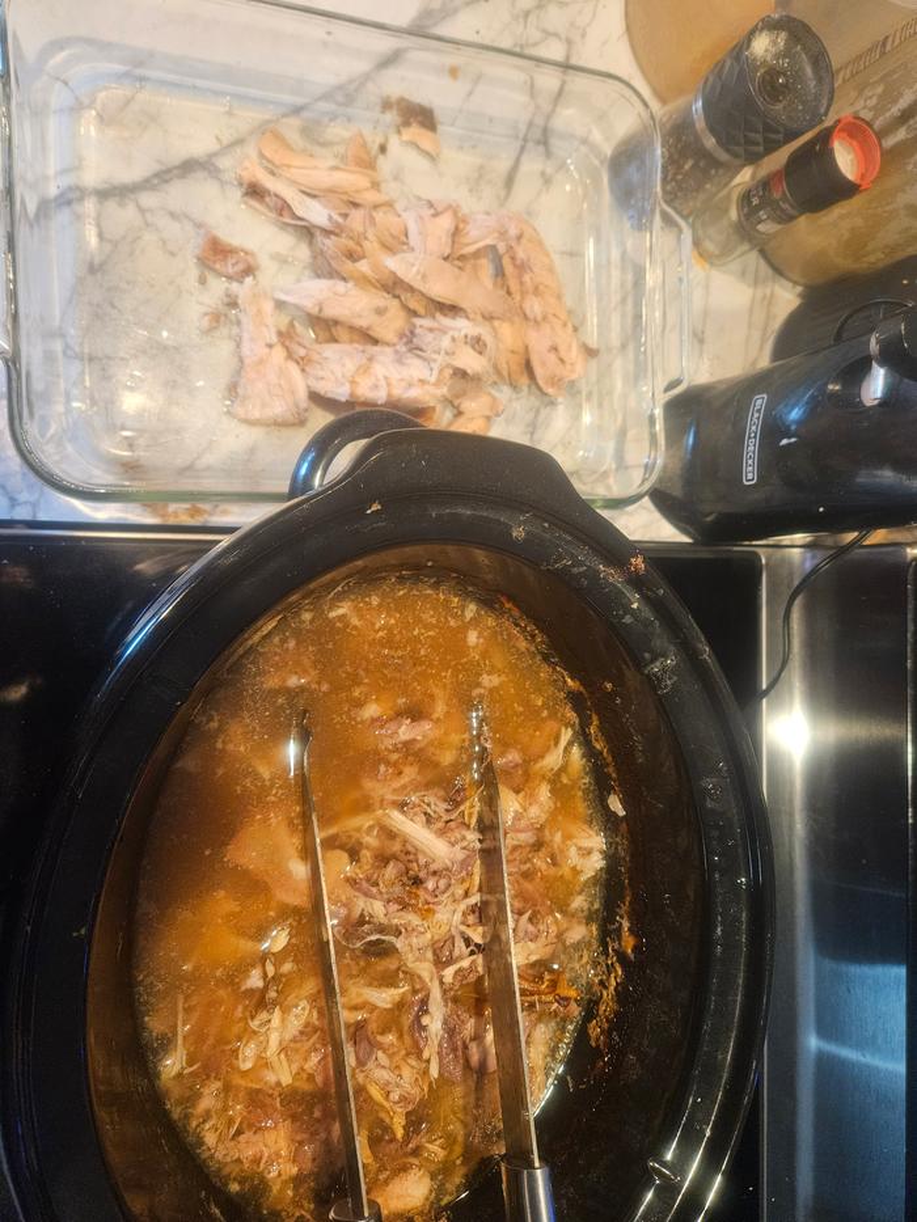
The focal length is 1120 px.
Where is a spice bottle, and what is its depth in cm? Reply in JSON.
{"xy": [790, 190], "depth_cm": 54.8}
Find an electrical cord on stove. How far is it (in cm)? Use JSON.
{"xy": [793, 603], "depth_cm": 55.5}
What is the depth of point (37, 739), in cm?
45.3
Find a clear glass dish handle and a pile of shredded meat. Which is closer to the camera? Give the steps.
Clear glass dish handle: at (675, 300), depth ~ 60.5 cm
Pile of shredded meat: at (392, 295), depth ~ 54.0 cm
Compare the depths: 54.0 < 60.5
Answer: pile of shredded meat
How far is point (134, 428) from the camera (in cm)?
52.0
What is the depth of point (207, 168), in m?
0.521
